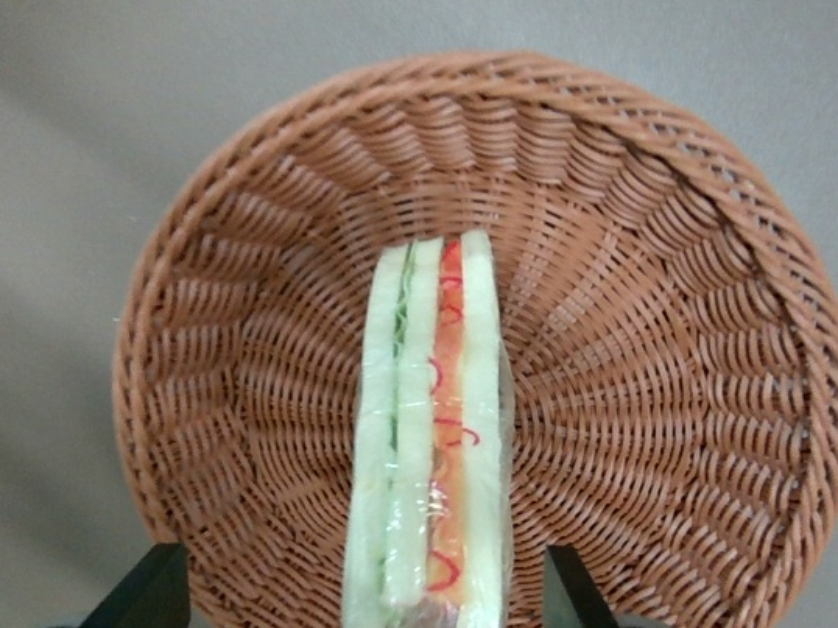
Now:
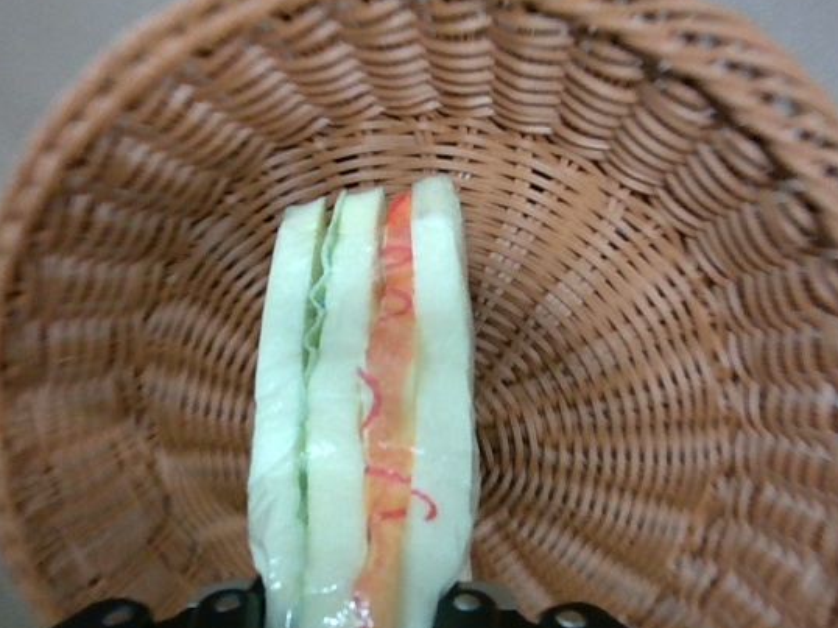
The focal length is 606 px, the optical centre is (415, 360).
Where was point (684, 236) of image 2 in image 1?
[664, 260]
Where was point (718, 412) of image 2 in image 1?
[693, 397]
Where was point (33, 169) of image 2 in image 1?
[178, 217]
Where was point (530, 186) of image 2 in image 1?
[544, 223]
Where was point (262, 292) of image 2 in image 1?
[336, 304]
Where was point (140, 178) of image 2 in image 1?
[251, 220]
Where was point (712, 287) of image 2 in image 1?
[686, 300]
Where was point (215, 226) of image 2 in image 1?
[299, 253]
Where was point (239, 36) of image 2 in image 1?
[333, 123]
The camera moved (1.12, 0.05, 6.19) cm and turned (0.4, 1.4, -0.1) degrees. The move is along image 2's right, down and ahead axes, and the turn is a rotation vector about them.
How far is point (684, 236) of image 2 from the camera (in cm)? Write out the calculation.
In image 1: (664, 260)
Lens distortion: small
Corrected for the turn = (664, 260) rotated by (-0.4, -1.4, 0.1) degrees = (647, 266)
Parallax in x = 647 − 684 = -37 px
Pixels from centre = 647 − 415 = 232 px
Depth = (focal length × move right − pixels from centre × move ahead) ÷ parallax = (606 × 1.12 − 232 × 6.19) ÷ (-37) = (678.72 − 1436.08) ÷ (-37) = -757.36 ÷ (-37) = 20.5 cm
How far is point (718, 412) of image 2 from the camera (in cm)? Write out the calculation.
In image 1: (693, 397)
Lens distortion: small
Corrected for the turn = (693, 397) rotated by (-0.4, -1.4, 0.1) degrees = (675, 401)
Parallax in x = 675 − 718 = -43 px
Pixels from centre = 675 − 415 = 260 px
Depth = (focal length × move right − pixels from centre × move ahead) ÷ parallax = (606 × 1.12 − 260 × 6.19) ÷ (-43) = (678.72 − 1609.4) ÷ (-43) = -930.68 ÷ (-43) = 21.6 cm
